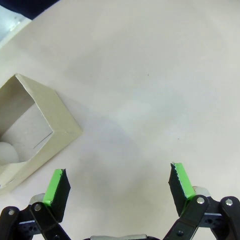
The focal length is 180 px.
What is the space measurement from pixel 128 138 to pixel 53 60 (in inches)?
6.49

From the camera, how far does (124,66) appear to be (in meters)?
0.25

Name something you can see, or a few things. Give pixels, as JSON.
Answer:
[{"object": "carrier", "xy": [32, 160]}]

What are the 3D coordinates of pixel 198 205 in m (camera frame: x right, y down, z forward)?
(0.043, 0.046, 0.085)

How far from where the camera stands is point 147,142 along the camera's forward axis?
0.768 ft

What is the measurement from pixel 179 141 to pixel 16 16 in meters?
1.81

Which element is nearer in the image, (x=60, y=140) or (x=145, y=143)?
(x=60, y=140)

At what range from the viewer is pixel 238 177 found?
21.3cm

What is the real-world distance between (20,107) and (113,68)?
0.15 m

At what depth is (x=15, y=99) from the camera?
208 mm

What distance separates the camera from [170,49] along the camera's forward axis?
9.46 inches

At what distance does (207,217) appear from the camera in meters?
0.08

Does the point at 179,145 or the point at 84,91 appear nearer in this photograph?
the point at 179,145

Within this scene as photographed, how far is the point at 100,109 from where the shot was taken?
245mm

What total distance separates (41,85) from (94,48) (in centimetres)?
9.8

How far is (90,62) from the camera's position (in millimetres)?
252

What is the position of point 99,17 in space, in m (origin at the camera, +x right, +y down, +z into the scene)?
(-0.032, -0.164, 0.257)

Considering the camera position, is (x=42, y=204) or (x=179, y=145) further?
(x=179, y=145)
